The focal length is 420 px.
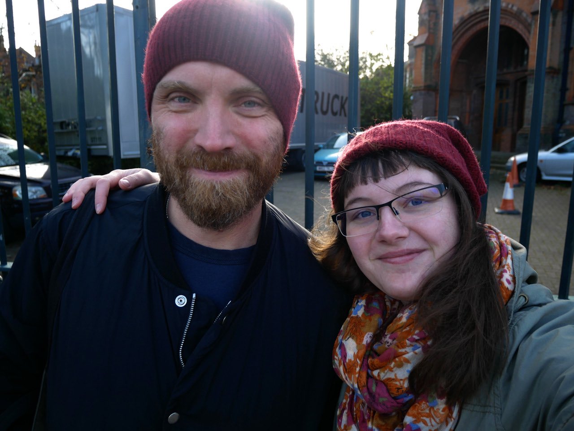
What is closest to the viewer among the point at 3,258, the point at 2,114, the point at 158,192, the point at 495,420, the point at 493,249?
the point at 495,420

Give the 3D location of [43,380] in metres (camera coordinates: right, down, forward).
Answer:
(-0.91, 0.62, 1.57)

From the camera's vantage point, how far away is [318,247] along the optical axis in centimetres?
176

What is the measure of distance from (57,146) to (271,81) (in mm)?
10868

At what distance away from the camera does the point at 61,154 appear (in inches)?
422

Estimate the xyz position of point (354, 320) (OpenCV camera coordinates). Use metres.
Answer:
(0.25, 0.39, 1.54)

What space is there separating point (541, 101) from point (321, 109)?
16.2 metres

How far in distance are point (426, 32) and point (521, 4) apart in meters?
4.58

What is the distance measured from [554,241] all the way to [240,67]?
7.50m

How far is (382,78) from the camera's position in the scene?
2747cm

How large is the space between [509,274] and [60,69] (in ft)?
35.2

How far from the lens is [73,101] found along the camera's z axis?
953cm

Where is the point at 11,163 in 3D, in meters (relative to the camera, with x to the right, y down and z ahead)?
(-4.64, -0.88, 7.04)

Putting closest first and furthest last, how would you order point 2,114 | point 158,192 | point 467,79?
point 158,192
point 2,114
point 467,79

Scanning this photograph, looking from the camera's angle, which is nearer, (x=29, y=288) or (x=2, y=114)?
(x=29, y=288)

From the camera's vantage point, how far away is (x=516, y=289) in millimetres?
1283

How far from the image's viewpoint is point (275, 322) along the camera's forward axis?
1551 mm

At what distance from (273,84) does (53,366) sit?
4.27 ft

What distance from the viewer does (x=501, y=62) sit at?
22.2 metres

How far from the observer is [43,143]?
38.9 ft

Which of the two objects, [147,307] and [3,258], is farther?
[3,258]

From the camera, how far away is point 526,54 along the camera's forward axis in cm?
2041
